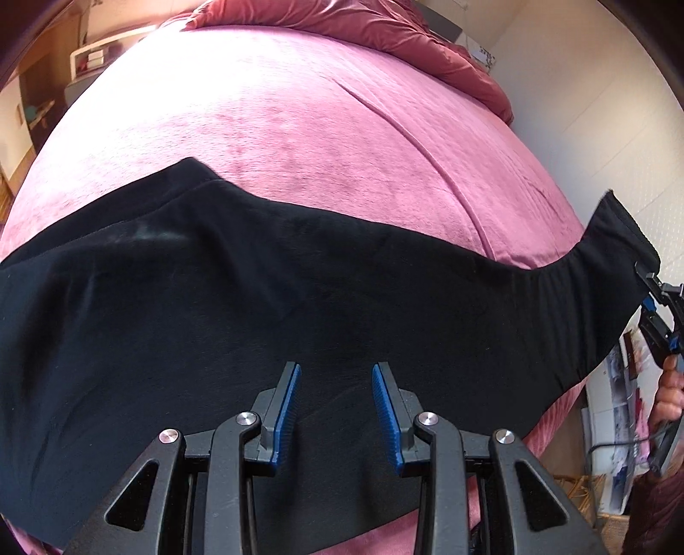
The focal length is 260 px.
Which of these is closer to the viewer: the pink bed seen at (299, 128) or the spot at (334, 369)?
the spot at (334, 369)
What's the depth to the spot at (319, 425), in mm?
about 129 mm
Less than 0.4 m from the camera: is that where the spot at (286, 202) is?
yes
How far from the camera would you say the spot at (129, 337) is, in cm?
about 10.6 cm
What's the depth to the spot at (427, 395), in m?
about 0.158 m
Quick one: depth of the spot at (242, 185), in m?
about 0.173 m
